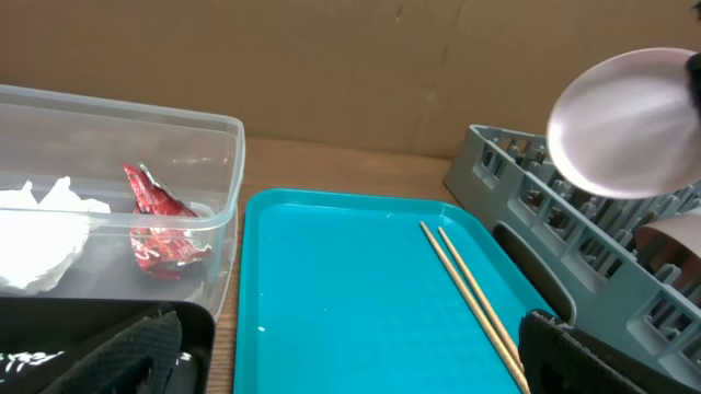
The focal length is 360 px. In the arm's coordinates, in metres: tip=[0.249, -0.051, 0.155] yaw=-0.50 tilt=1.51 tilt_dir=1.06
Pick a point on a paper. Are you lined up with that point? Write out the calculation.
Paper: at (42, 236)
Going straight down, the gripper lands: below the image
Gap right in the image: about -0.168 m
Gap up in the image: about 0.102 m
Image right, in the arm's axes = (cos(yaw), sin(yaw)) = (cos(-0.50), sin(-0.50)) = (0.878, -0.479)
Image up, in the arm's axes = (-sin(yaw), cos(yaw)) = (0.479, 0.878)
Move = gap right * image right + gap up * image up = -0.168 * (0.878, -0.479) + 0.102 * (0.479, 0.878) = (-0.099, 0.170) m
New position = tip + move = (0.249, -0.051) + (-0.099, 0.170) = (0.150, 0.119) m
Distance to move = sqrt((-0.099)^2 + 0.170^2) = 0.197 m
Lined up (within 0.02 m)? 0.197 >= 0.02, so no
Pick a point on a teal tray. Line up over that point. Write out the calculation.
Teal tray: at (358, 324)
Going straight down, the gripper lands: below the image
Gap right in the image: about 0.046 m
Gap up in the image: about 0.146 m
Image right, in the arm's axes = (cos(yaw), sin(yaw)) = (cos(-0.50), sin(-0.50)) = (0.878, -0.479)
Image up, in the arm's axes = (-sin(yaw), cos(yaw)) = (0.479, 0.878)
Move = gap right * image right + gap up * image up = 0.046 * (0.878, -0.479) + 0.146 * (0.479, 0.878) = (0.110, 0.106) m
New position = tip + move = (0.249, -0.051) + (0.110, 0.106) = (0.359, 0.055) m
Distance to move = sqrt(0.110^2 + 0.106^2) = 0.153 m
Already lined up (within 0.02 m)? 0.153 >= 0.02, so no
